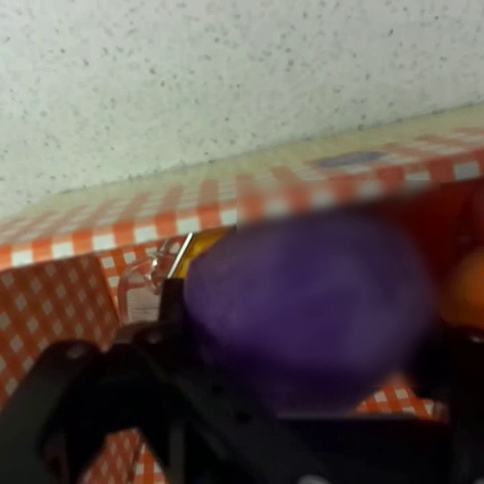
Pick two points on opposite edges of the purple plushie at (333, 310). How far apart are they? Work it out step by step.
Actual span ≈ 6.6 cm
Edge pixels: (202, 336), (434, 291)
Span in pixels = √((434 − 202)² + (336 − 291)²) = 236 px
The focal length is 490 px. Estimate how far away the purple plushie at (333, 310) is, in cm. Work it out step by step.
Depth = focal length × actual span / span in pixels = 490 × 6.6 / 236 = 13.7 cm
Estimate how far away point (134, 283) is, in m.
0.229
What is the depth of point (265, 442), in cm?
7.9
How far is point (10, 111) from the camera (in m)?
0.208
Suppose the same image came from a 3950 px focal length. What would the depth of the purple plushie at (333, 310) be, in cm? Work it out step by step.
Depth = focal length × actual span / span in pixels = 3950 × 6.6 / 236 = 110.5 cm
